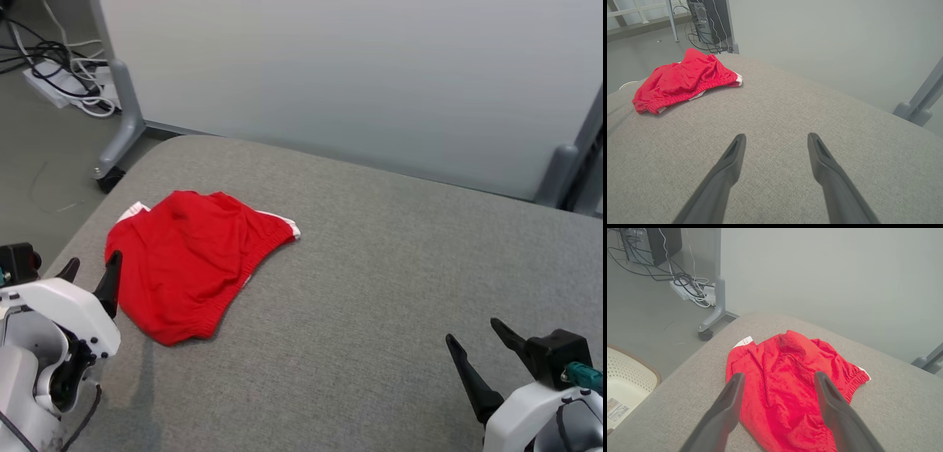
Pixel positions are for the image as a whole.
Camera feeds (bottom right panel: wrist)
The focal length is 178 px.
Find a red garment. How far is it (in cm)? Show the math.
Pixel: (789, 396)
Endpoints: (767, 451), (809, 339)
Size in the image = sqrt((809 - 767)^2 + (451 - 339)^2) = 120 px
Real size: about 17.2 cm
Depth = focal length * real size / size in the image = 178 * 17.2 / 120 = 25.5 cm
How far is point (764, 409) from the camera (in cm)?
24.2
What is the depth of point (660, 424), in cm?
22.4
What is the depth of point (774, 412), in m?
0.24
